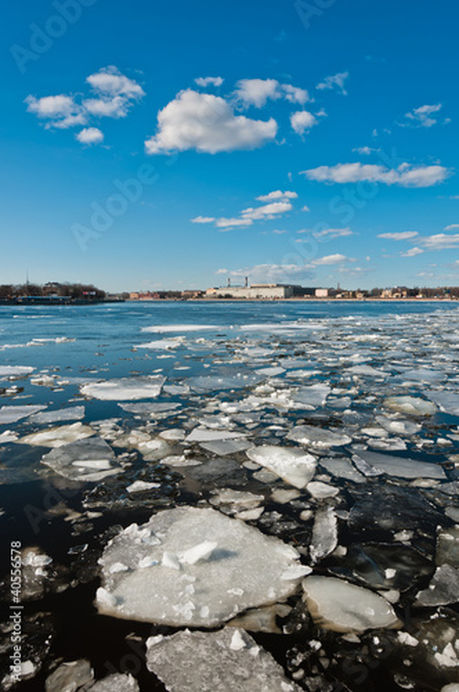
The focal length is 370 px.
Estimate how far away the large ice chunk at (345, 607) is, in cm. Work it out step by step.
Edge pixels: (302, 590), (401, 623)
Actual size: about 40.4 cm
Size in pixels = sqrt((401 - 302)^2 + (623 - 590)^2) = 104 px
Distance = focal length * actual size / size in pixels = 370 * 40.4 / 104 = 143.7 cm
